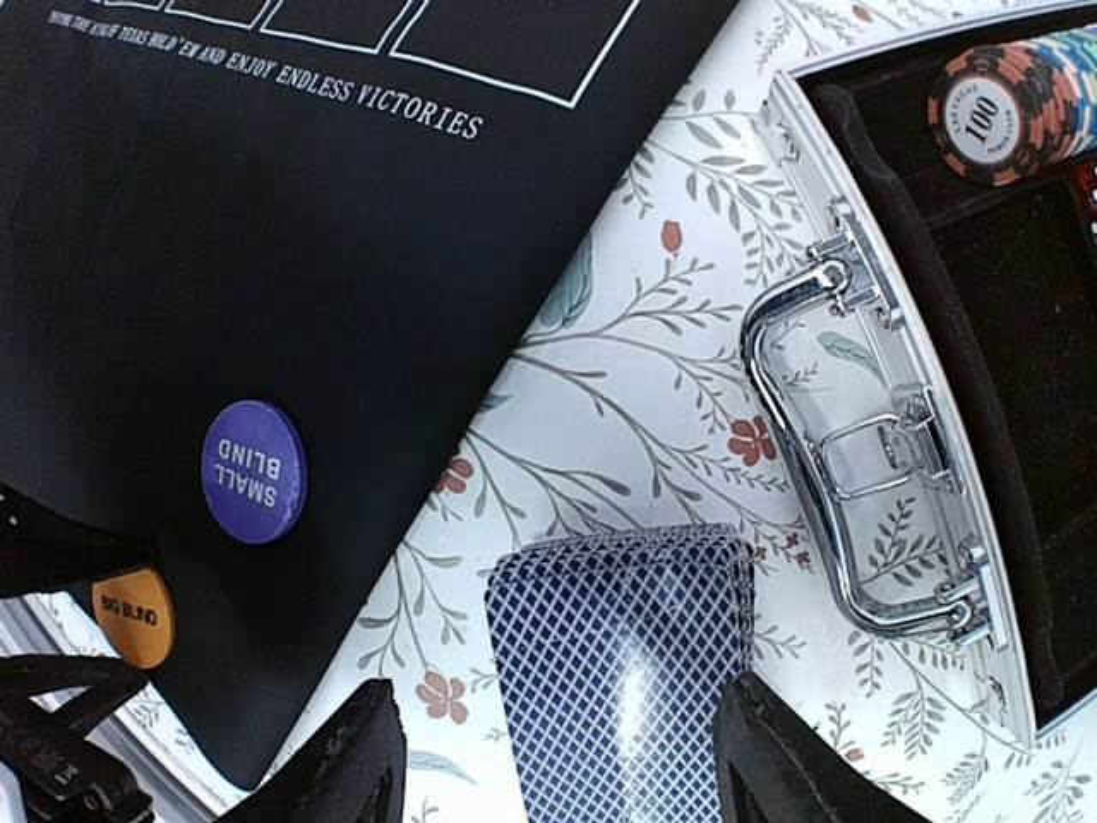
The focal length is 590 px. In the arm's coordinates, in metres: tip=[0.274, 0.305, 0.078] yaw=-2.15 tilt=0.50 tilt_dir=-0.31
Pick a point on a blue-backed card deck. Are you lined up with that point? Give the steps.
Blue-backed card deck: at (626, 669)
Going straight down, the gripper lands at: (583, 632)
Gap right in the image ≈ 0.010 m
Gap up in the image ≈ -0.010 m
Image right, in the arm's axes = (cos(yaw), sin(yaw)) = (cos(-2.15), sin(-2.15)) = (-0.547, -0.837)
Image up, in the arm's axes = (-sin(yaw), cos(yaw)) = (0.837, -0.547)
Move = gap right × image right + gap up × image up = 0.010 × (-0.547, -0.837) + (-0.010) × (0.837, -0.547) = (-0.014, -0.003) m
New position = tip + move = (0.274, 0.305) + (-0.014, -0.003) = (0.260, 0.302) m
Distance to move = √((-0.014)² + (-0.003)²) = 0.014 m
Lined up (within 0.02 m)? 0.014 < 0.02, so yes
